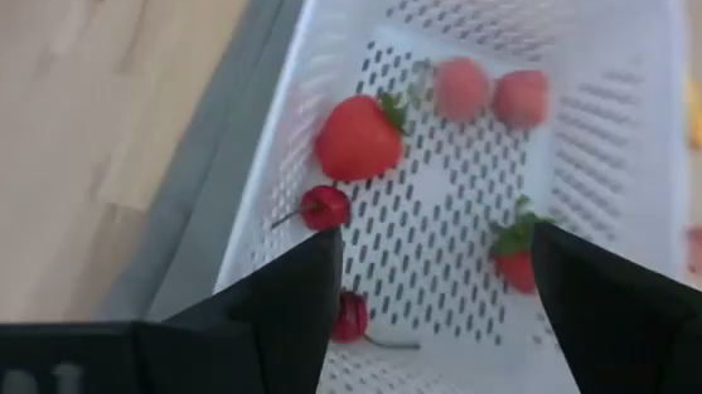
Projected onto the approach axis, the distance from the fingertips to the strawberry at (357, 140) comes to 3.2 in.
